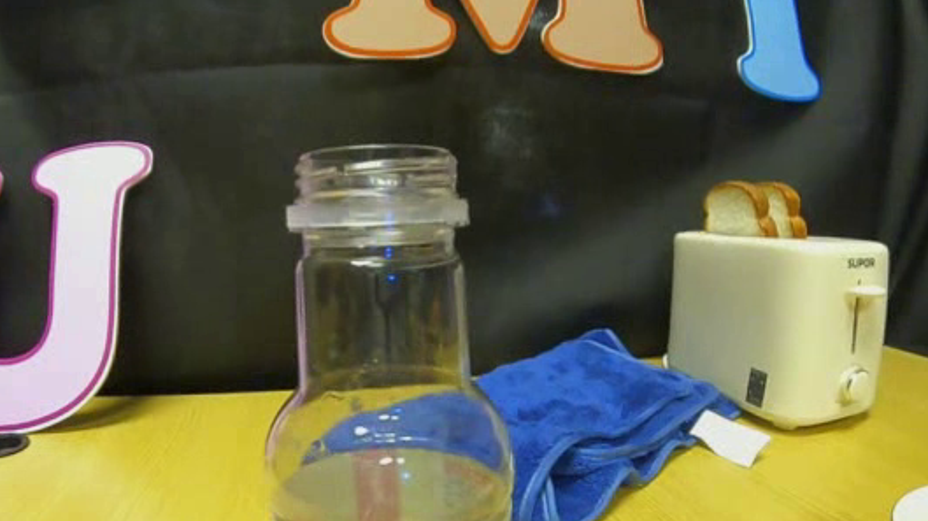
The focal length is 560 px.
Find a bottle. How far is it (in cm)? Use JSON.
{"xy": [385, 444], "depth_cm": 10.7}
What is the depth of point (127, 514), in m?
0.313
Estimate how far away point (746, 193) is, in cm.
46.8
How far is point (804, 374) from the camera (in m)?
0.360
